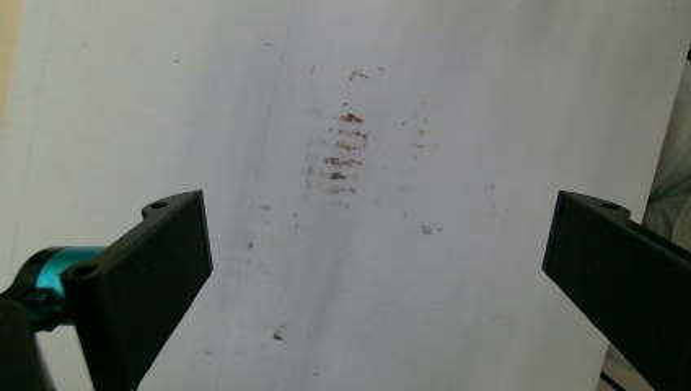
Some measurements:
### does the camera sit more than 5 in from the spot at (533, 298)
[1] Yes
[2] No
[1]

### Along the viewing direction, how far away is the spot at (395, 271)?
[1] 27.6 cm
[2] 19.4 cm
[1]

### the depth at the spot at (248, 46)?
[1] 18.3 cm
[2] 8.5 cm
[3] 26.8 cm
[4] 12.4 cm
[3]

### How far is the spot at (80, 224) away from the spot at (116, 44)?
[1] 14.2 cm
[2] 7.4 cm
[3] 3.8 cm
[1]

